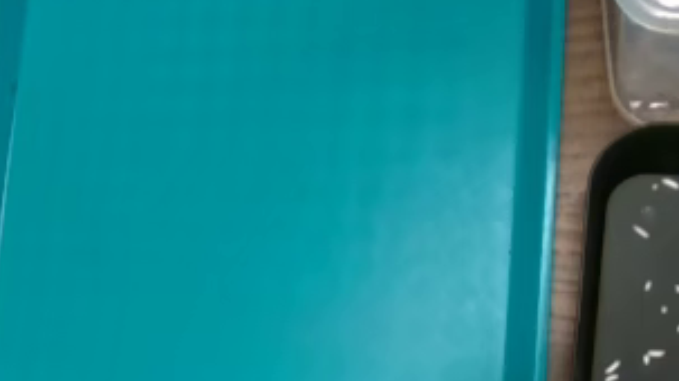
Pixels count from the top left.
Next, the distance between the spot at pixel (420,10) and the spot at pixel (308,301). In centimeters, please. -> 14.6 centimeters
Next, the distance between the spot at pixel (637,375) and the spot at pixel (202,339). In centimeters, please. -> 19.4 centimeters
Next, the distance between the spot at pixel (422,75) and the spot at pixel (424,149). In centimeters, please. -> 3.5 centimeters
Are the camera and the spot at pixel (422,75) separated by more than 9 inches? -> yes
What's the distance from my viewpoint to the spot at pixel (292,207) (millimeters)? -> 350 millimeters
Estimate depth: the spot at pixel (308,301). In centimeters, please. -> 33.8 centimeters
